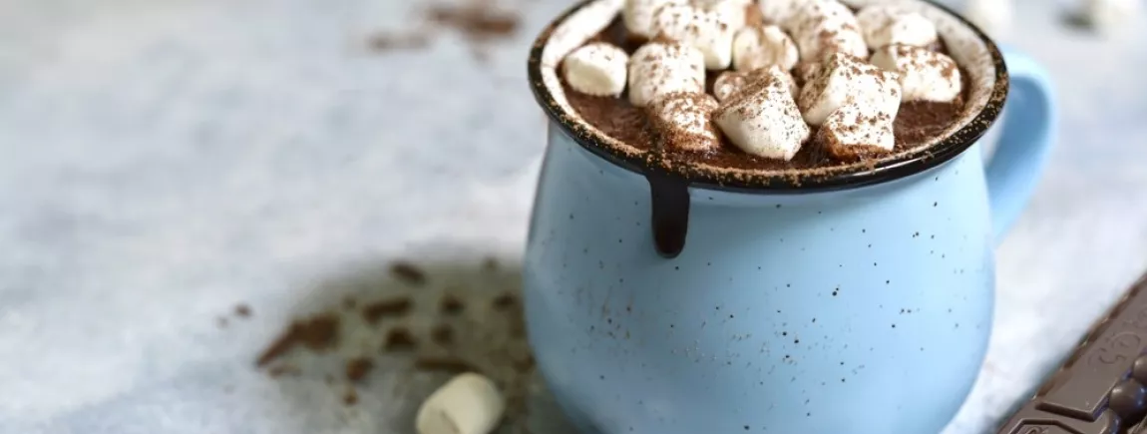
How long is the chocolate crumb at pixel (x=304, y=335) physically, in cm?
1.9
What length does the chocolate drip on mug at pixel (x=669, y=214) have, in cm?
1.3
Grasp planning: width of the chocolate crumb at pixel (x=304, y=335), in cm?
0.7
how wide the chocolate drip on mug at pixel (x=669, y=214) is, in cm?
0.6
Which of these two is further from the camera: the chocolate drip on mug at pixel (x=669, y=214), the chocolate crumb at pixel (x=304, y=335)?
chocolate crumb
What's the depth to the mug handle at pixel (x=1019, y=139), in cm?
32.3
